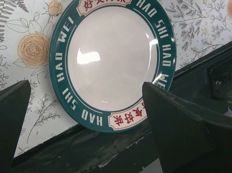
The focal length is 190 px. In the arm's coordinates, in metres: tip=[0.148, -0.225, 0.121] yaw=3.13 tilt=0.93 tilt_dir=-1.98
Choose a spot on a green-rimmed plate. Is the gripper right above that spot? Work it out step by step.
Green-rimmed plate: pixel (113, 54)
Where the gripper would land: (54, 76)
Gap right in the image ≈ 0.093 m
Gap up in the image ≈ 0.026 m
Image right, in the arm's axes = (cos(yaw), sin(yaw)) = (cos(3.13), sin(3.13)) = (-1.000, 0.012)
Image up, in the arm's axes = (-sin(yaw), cos(yaw)) = (-0.012, -1.000)
Move = gap right × image right + gap up × image up = 0.093 × (-1.000, 0.012) + 0.026 × (-0.012, -1.000) = (-0.093, -0.025) m
New position = tip + move = (0.148, -0.225) + (-0.093, -0.025) = (0.055, -0.250) m
Length of the move = √((-0.093)² + (-0.025)²) = 0.096 m
Lined up (within 0.02 m)? 0.096 ≥ 0.02, so no
